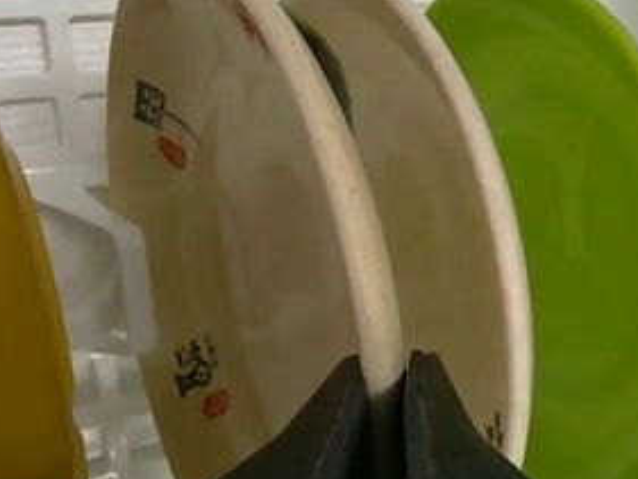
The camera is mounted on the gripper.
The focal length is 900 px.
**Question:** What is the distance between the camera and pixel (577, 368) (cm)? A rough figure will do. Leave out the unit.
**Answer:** 24

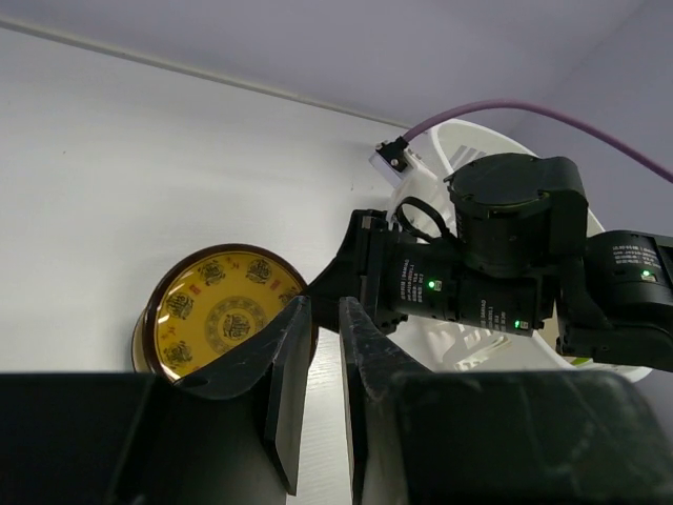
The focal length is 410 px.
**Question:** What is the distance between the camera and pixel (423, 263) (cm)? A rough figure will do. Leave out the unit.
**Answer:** 29

